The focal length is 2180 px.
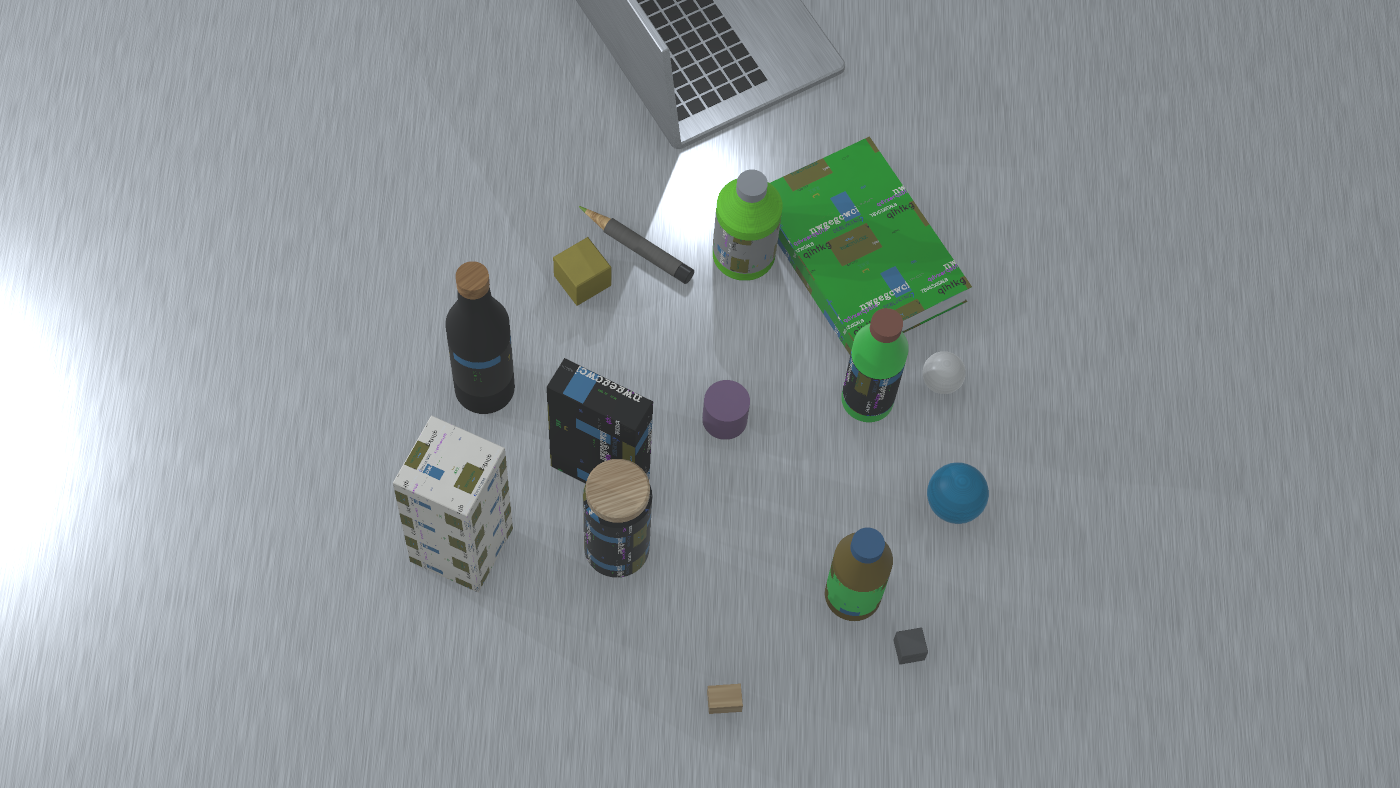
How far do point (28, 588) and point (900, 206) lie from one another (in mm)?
939

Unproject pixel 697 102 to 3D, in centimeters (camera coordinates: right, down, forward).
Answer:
(-0.3, -30.9, 230.8)

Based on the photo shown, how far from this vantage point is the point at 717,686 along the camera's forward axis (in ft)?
6.65

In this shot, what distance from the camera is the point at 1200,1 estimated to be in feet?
7.90

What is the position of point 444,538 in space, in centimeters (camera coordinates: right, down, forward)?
(-23.2, 13.1, 198.1)

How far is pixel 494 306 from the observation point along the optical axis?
2014 millimetres

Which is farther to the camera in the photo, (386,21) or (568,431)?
(386,21)

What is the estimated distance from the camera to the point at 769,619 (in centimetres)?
207.7

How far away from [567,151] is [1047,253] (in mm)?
512

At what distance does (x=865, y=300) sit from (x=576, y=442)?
0.35 m

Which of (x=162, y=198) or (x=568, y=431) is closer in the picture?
(x=568, y=431)

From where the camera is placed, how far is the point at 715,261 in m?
2.23

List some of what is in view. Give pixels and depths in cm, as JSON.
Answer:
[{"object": "block", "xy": [910, 646], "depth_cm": 204.5}]

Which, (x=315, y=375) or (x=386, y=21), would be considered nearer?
(x=315, y=375)

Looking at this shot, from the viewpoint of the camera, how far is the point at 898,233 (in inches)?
87.66

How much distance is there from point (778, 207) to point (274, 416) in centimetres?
53.8

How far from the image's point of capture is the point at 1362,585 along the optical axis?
211.6 centimetres

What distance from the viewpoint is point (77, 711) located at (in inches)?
79.17
